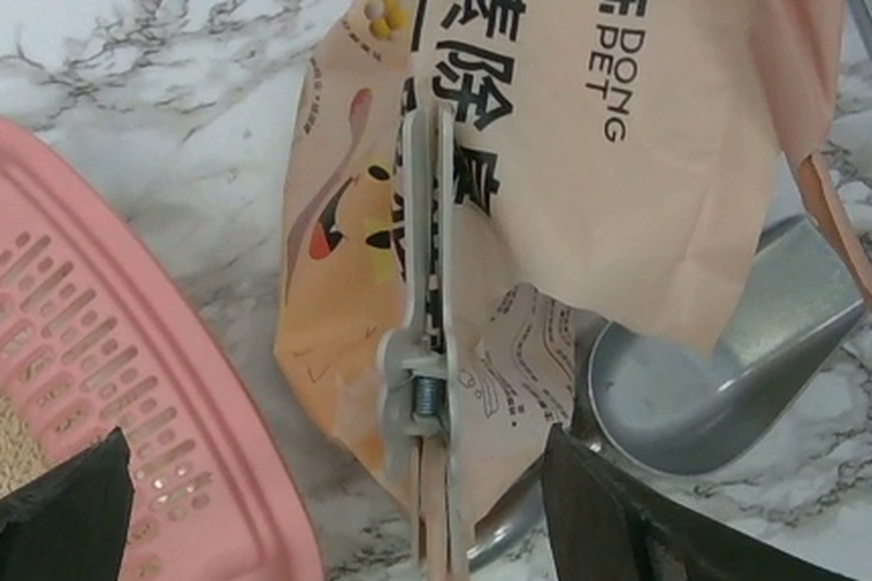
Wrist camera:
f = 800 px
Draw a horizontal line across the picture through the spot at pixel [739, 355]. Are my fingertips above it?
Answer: No.
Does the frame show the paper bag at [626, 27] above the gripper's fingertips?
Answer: Yes.
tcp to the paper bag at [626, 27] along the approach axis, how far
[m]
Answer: 0.125 metres ahead.
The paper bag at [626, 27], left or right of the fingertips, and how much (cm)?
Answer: 7.7 centimetres to the right or so.
